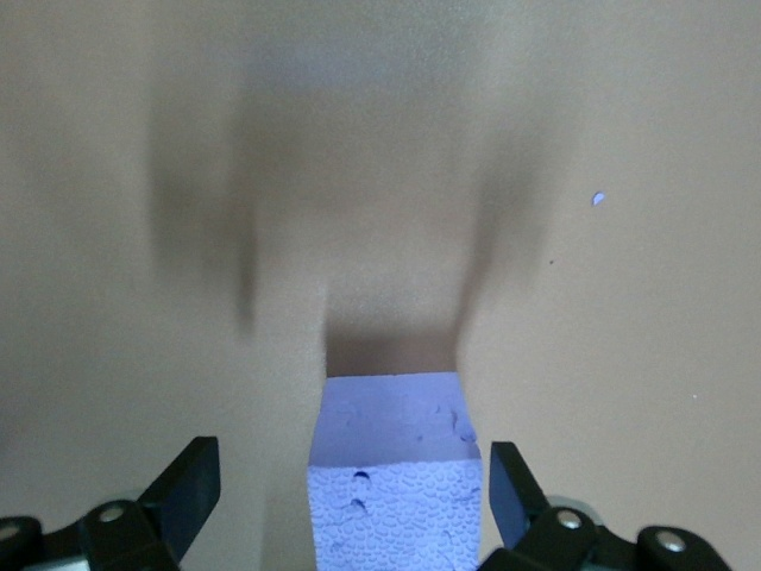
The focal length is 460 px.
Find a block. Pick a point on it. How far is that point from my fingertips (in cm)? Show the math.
Where the fingertips would meet: pixel (355, 465), depth ~ 16.4 cm
Block: pixel (395, 475), depth ~ 14.4 cm
Forward = object depth - fingertip depth = 14.4 - 16.4 = -2.0 cm
Right of the fingertips ~ 1.4 cm
Down from the fingertips ~ -0.4 cm
Distance = sqrt(forward**2 + right**2 + down**2) = sqrt((-2.0)**2 + 1.4**2 + (-0.4)**2) = 2.5 cm
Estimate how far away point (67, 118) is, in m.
0.168
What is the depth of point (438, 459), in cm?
14.4
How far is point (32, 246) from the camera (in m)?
0.183
